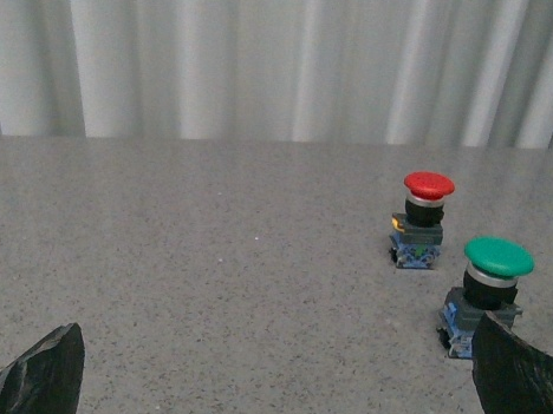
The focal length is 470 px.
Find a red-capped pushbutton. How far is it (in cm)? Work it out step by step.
Position in the image: (430, 186)
Edge pixels: (405, 185), (454, 185)
Apparent span = 454 - 405 = 49 px
Physical span ≈ 3.6 cm
Distance from the camera = focal length * physical span / apparent span = 470 * 3.6 / 49 = 34.5 cm
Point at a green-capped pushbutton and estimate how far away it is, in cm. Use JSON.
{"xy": [503, 258], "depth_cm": 27.6}
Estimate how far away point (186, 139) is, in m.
0.70
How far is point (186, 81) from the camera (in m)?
0.66
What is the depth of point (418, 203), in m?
0.37
